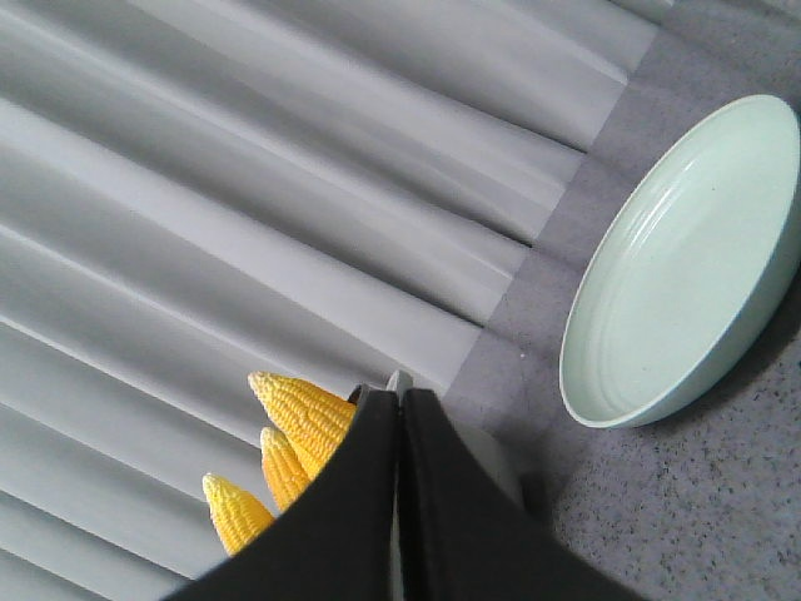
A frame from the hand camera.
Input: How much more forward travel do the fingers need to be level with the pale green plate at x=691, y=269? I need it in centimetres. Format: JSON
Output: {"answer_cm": 22.6}
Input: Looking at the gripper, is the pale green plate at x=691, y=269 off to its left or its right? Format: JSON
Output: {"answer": "right"}
